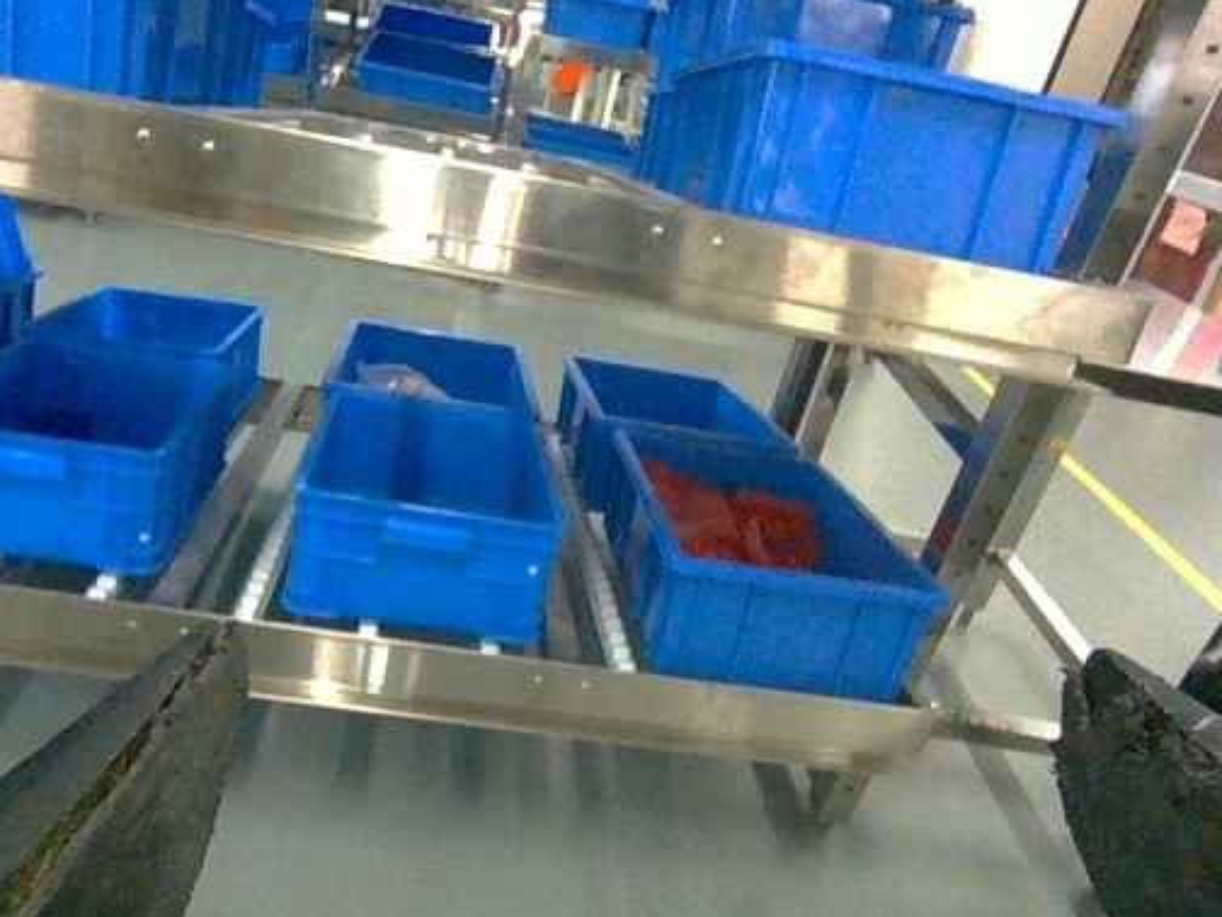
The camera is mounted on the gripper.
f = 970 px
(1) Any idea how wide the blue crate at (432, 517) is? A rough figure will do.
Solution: 31 centimetres.
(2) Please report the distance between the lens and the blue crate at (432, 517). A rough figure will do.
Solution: 115 centimetres.
